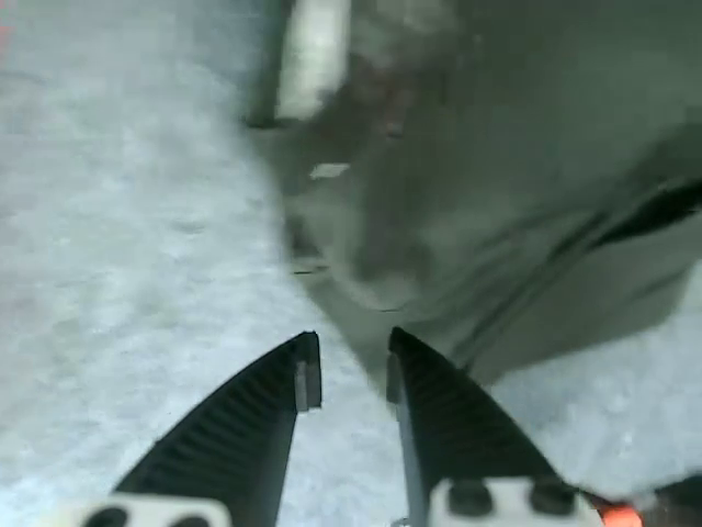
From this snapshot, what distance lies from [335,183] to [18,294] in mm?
112

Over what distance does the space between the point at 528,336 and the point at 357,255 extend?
0.248 ft

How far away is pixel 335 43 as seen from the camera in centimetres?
13.6

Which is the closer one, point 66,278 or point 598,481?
point 66,278

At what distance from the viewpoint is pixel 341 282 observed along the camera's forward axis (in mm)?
170

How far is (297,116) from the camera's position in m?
0.144

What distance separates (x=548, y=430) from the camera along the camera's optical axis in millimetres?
214

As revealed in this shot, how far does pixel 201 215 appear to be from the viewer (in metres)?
0.156

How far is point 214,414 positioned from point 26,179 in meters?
0.100

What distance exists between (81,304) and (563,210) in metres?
0.164

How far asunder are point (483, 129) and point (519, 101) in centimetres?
1.2

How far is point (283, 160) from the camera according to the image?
0.491ft

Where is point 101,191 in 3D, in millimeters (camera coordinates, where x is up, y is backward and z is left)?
(22, -151, 75)

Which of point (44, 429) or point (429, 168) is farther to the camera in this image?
point (44, 429)

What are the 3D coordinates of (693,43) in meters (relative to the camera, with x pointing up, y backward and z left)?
(0.064, -0.141, -0.099)

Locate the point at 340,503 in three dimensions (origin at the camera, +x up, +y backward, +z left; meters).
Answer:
(-0.108, -0.225, 0.004)

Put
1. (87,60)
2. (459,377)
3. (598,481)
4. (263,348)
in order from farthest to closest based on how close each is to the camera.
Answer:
1. (598,481)
2. (263,348)
3. (87,60)
4. (459,377)

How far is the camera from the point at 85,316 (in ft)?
0.559

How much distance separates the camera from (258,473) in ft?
0.275

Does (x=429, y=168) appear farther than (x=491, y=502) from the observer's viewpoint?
Yes

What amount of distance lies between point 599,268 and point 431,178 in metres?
0.071

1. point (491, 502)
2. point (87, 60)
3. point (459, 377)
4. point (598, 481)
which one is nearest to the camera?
point (491, 502)

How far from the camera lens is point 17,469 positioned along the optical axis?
20.4 centimetres
